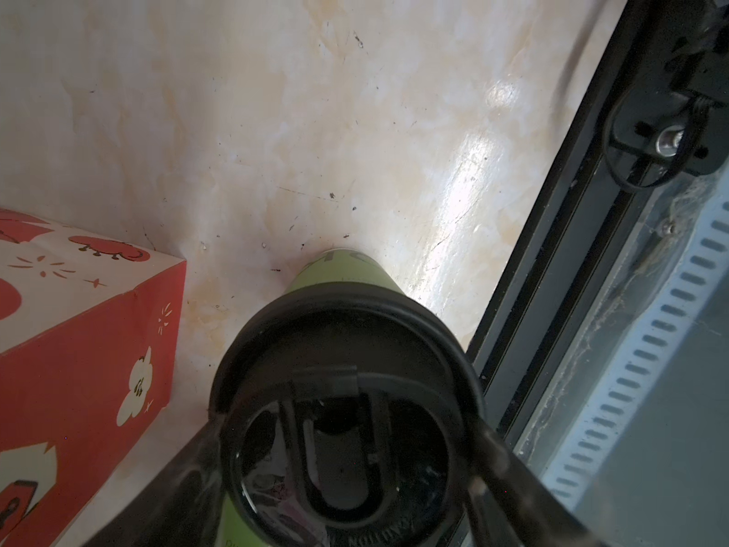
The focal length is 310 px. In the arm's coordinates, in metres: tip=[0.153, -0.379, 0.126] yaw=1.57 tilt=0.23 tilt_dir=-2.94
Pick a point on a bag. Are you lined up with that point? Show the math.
Bag: at (18, 340)
Going straight down, the gripper lands at: (345, 297)
Gap right in the picture: about -0.103 m
Gap up in the picture: about 0.025 m (measured parallel to the ground, though from here the point appears below the landing spot)
Picture right, in the arm's axes = (cos(yaw), sin(yaw)) = (cos(1.57), sin(1.57)) = (0.001, 1.000)
Picture up, in the arm's axes = (-sin(yaw), cos(yaw)) = (-1.000, 0.001)
Move = gap right * picture right + gap up * picture up = -0.103 * (0.001, 1.000) + 0.025 * (-1.000, 0.001) = (-0.025, -0.103) m
Target = tip + move = (0.153, -0.379) + (-0.025, -0.103) = (0.128, -0.482) m
Distance to move = sqrt((-0.025)^2 + (-0.103)^2) = 0.106 m
Lined up (within 0.02 m)? 0.106 >= 0.02, so no
